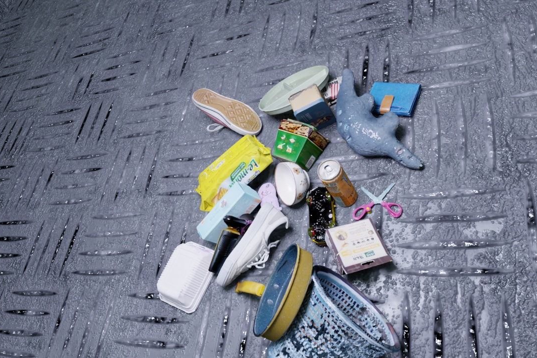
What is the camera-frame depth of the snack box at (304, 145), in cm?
122.6
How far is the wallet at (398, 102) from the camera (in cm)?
121.7
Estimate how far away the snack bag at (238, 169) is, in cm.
126.6
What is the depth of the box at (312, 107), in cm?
120.9
